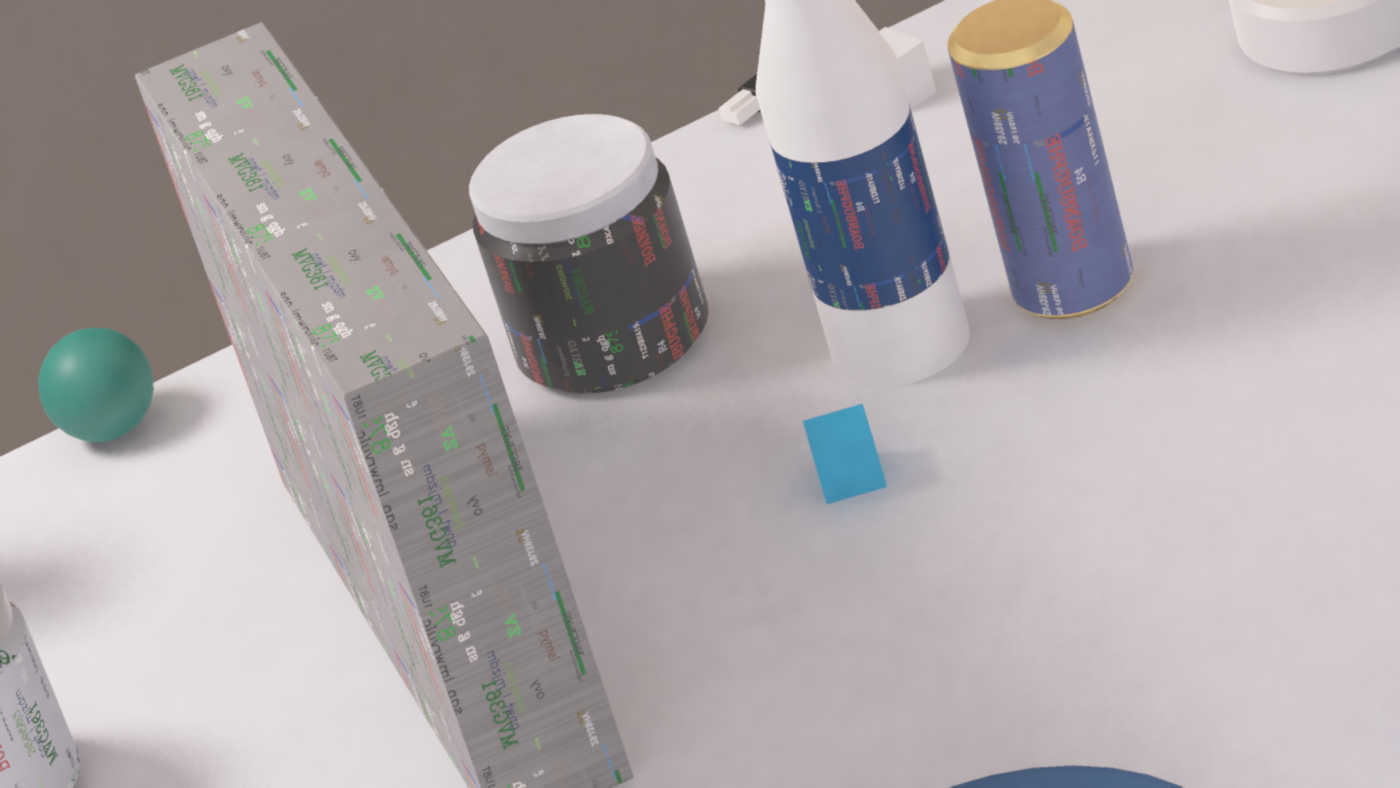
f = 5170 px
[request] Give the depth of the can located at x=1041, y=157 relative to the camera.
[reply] 2.14 m
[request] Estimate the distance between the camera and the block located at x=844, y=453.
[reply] 2.11 m
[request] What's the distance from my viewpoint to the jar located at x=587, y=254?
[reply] 2.19 m
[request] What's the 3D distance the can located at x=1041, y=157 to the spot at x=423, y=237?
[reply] 0.70 m
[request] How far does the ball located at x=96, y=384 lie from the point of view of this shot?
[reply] 2.27 m
